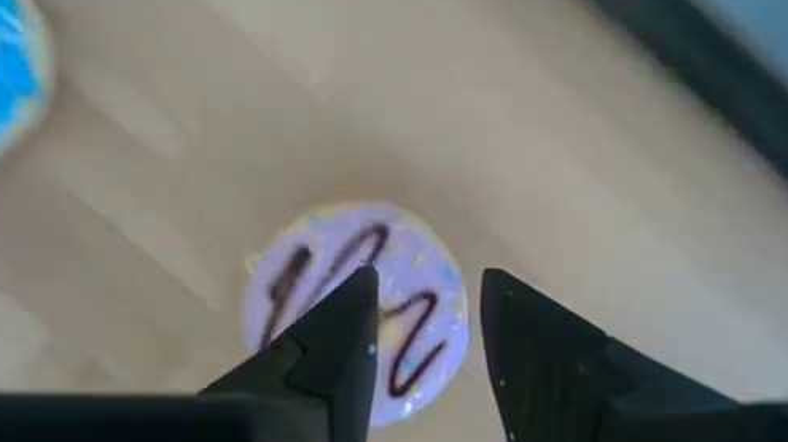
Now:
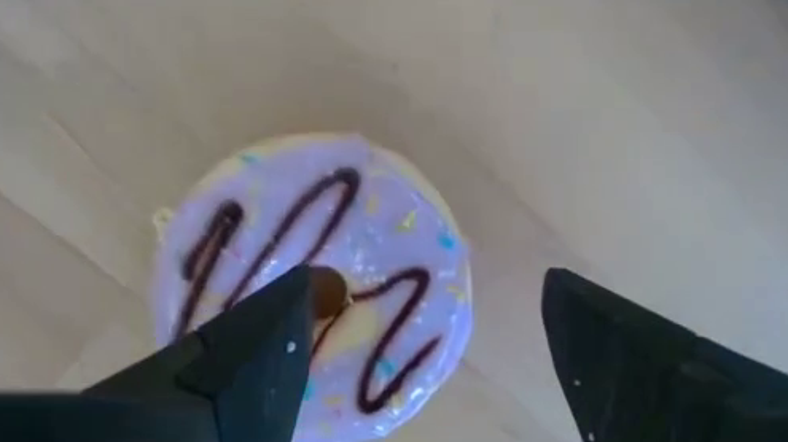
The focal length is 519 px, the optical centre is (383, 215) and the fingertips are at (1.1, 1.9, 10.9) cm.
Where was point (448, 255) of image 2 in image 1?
[449, 282]
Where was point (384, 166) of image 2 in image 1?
[405, 221]
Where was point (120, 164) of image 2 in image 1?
[219, 223]
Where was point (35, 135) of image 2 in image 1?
[162, 203]
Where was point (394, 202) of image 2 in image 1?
[411, 246]
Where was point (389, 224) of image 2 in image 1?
[408, 261]
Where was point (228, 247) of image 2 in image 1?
[301, 277]
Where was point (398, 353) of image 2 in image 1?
[416, 353]
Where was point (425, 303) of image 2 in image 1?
[434, 317]
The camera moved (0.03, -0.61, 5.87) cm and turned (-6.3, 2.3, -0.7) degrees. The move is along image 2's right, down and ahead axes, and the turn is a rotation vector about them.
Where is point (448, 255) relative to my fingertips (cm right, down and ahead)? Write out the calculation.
Match in image 1: (449, 282)
Lens distortion: small
Without the rotation = (449, 282) rotated by (6.3, -2.3, 0.7) degrees = (427, 225)
Shift in y = 225 − 255 = -30 px
Pixels from centre = 225 − 215 = 10 px
Depth = (focal length × move down − pixels from centre × move ahead) ÷ shift = (519 × (-0.61) − 10 × 5.87) ÷ (-30) = (-316.59 − 58.7) ÷ (-30) = -375.29 ÷ (-30) = 12.5 cm
Right of the camera = (x − centre x) × depth ÷ focal length = (448 − 383) × 12.5 ÷ 519 = 1.6 cm
Down from the camera = (y − centre y) × depth ÷ focal length = (255 − 215) × 12.5 ÷ 519 = 1.0 cm
From the fingertips = (right, down, depth) − fingertips = (1.6, 1.0, 12.5) − (1.1, 1.9, 10.9) = (0.5, -0.9, 1.6) cm
Between the fingers? no
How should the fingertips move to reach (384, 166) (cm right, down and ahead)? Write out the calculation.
Match in image 1: (405, 221)
Lens distortion: small
Without the rotation = (405, 221) rotated by (6.3, -2.3, 0.7) degrees = (384, 164)
Shift in y = 164 − 166 = -2 px, too small to triangulate
Depth by eye ≈ 12.5 cm
Right of the camera = (x − centre x) × depth ÷ focal length = (384 − 383) × 12.5 ÷ 519 = 0.0 cm
Down from the camera = (y − centre y) × depth ÷ focal length = (166 − 215) × 12.5 ÷ 519 = -1.2 cm
From the fingertips = (right, down, depth) − fingertips = (0.0, -1.2, 12.5) − (1.1, 1.9, 10.9) = (-1.1, -3.1, 1.6) cm
Between the fingers? no
